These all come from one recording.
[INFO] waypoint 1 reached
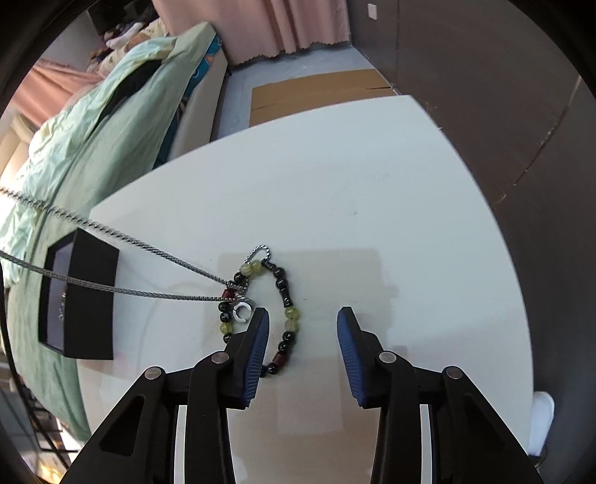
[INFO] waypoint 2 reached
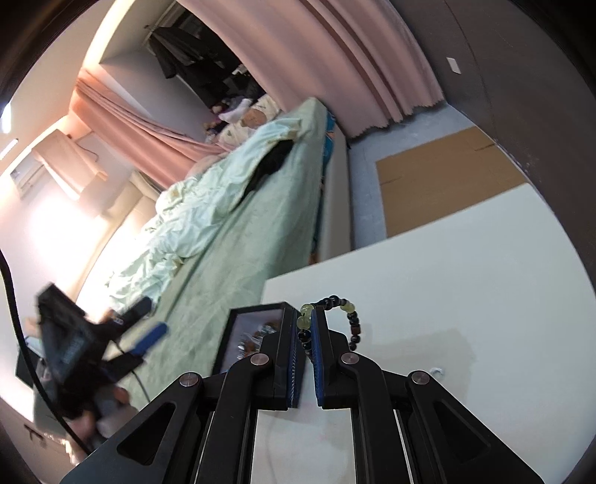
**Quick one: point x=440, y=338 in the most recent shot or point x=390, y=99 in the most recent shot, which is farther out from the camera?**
point x=390, y=99 in the most recent shot

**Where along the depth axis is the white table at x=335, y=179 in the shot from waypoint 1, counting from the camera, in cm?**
about 16.0 cm

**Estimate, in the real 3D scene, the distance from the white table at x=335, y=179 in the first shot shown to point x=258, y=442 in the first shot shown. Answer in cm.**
about 19.2 cm

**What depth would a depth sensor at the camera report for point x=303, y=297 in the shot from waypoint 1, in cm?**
about 13.8 cm

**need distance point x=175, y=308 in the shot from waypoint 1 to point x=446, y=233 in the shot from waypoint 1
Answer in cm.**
about 20.1 cm

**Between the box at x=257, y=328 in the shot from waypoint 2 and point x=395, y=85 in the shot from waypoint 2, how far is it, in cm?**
about 152.6 cm

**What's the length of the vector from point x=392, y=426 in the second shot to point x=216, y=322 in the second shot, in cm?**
about 42.7 cm

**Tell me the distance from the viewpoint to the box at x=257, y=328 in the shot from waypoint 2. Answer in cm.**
about 30.6 cm

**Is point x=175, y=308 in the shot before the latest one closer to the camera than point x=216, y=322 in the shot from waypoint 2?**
yes

